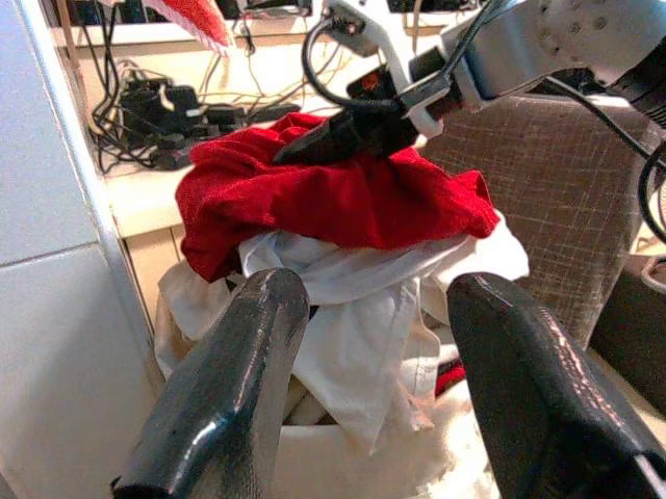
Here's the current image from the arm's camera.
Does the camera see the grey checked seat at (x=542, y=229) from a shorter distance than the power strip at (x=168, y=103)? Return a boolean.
true

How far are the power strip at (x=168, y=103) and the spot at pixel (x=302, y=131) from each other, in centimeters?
Looks like 69.7 cm.

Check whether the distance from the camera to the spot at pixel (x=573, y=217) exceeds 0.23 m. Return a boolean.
true

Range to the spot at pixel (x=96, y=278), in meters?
About 0.327 m from the camera.

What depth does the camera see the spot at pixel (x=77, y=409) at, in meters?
Depth: 0.350 m.

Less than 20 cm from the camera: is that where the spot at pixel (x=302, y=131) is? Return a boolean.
false

